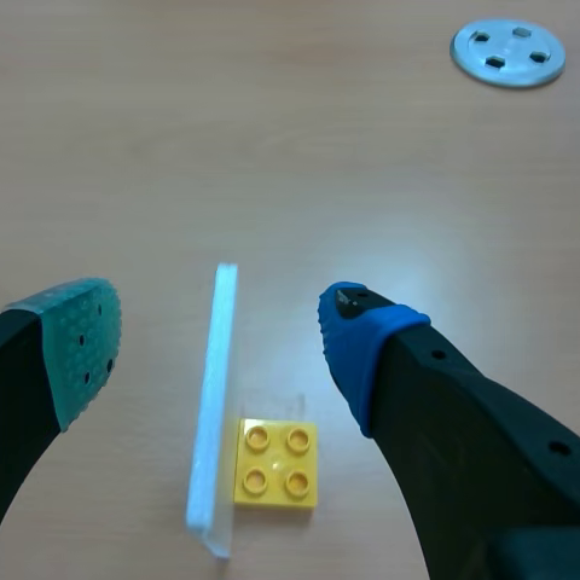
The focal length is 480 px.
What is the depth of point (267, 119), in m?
0.32
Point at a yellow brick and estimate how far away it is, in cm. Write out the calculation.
Location: (278, 463)
Endpoints: (274, 507), (278, 421)
Apparent size = sqrt((278 - 274)^2 + (507 - 421)^2) = 86 px
Physical size ≈ 3.1 cm
Depth = focal length * physical size / apparent size = 480 * 3.1 / 86 = 17.3 cm
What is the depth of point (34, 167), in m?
0.30
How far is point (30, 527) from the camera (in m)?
0.20
